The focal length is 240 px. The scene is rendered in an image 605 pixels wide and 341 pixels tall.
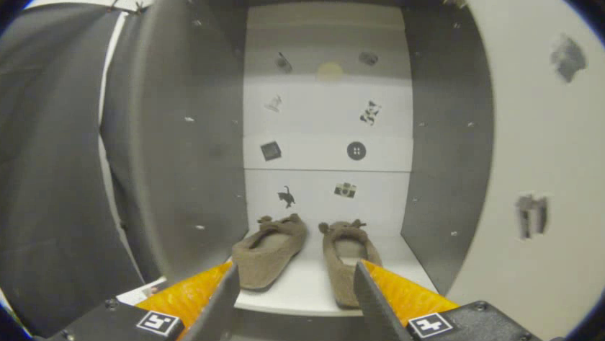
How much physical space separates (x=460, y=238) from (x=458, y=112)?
0.21 meters

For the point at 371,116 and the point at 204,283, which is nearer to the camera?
the point at 204,283

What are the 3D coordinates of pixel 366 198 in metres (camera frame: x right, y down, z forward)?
(0.141, 0.069, 0.497)

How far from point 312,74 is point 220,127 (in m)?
0.24

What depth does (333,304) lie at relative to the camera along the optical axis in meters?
0.30

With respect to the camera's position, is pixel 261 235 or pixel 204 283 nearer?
pixel 204 283

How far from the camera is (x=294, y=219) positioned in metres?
0.50

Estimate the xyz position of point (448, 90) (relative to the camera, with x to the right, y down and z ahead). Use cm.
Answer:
(23.2, -14.9, 30.5)

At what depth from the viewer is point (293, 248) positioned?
389 mm

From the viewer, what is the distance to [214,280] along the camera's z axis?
114 mm

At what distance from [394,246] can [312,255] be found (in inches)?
7.05

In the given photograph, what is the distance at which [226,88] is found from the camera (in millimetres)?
408

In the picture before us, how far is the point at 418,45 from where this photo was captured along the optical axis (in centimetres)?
38.3

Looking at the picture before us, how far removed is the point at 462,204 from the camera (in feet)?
0.91

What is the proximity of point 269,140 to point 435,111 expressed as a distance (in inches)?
13.21

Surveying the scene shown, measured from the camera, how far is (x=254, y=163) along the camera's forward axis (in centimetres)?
50.6
